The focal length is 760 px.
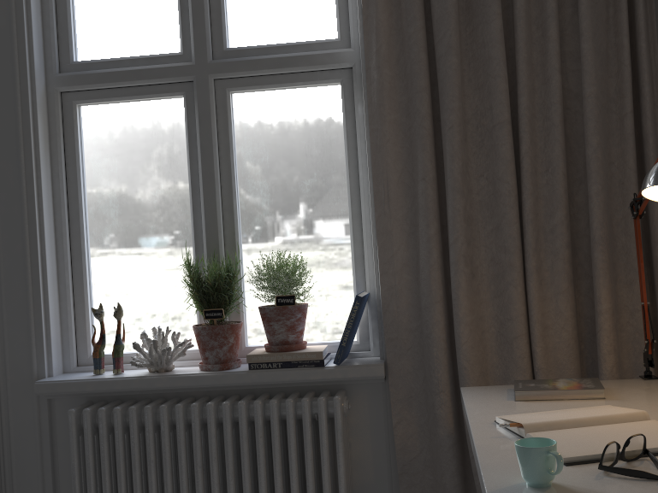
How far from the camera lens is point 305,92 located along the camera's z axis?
8.15 feet

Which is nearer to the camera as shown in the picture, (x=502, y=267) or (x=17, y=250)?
(x=502, y=267)

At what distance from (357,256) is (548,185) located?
2.11 ft

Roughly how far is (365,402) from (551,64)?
3.76 ft

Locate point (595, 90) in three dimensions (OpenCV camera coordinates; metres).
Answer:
(0.75, -0.44, 2.10)

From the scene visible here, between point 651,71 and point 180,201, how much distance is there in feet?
4.94

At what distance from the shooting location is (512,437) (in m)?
1.44

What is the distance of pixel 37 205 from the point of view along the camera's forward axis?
246cm

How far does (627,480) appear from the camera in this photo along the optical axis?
3.72 ft

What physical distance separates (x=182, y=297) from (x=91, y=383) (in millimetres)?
391

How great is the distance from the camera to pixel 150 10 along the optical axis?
2.55 m

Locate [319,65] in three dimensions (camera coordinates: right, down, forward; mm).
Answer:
(-29, -579, 2428)

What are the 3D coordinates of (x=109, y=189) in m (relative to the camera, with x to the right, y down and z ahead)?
(-0.73, -0.19, 2.57)

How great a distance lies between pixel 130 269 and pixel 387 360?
36.4 inches

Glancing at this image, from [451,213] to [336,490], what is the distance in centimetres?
93

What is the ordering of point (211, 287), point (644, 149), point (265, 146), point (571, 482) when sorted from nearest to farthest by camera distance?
point (571, 482), point (644, 149), point (211, 287), point (265, 146)

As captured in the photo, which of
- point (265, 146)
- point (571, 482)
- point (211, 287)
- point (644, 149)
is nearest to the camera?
point (571, 482)

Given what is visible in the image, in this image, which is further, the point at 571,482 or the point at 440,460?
the point at 440,460

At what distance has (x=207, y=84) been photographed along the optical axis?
247 centimetres

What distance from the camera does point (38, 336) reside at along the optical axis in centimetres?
245

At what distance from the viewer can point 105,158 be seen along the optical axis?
2570mm

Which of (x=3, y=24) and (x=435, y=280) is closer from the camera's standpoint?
(x=435, y=280)

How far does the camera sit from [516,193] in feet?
7.03
